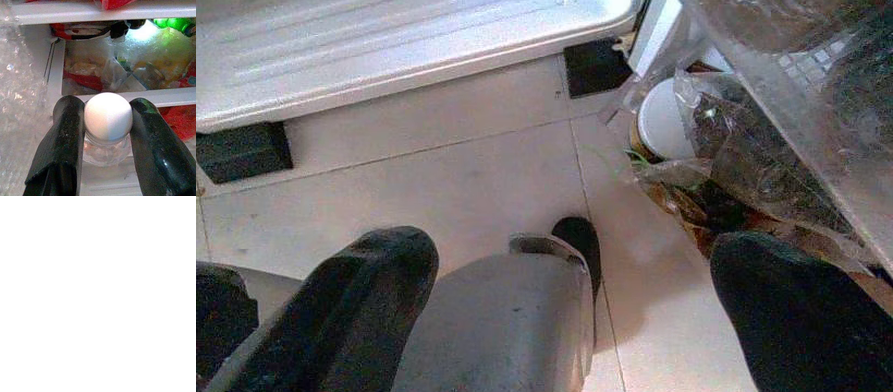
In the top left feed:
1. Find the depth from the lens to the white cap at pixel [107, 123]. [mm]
About 87 millimetres
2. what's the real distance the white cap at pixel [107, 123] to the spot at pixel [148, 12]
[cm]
About 12.0 centimetres
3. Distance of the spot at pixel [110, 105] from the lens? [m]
About 0.090 metres
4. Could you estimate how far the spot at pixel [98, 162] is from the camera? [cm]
About 12.5 centimetres
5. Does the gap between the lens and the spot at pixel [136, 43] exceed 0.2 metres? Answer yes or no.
Yes
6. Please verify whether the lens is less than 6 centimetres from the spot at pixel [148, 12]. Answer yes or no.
No
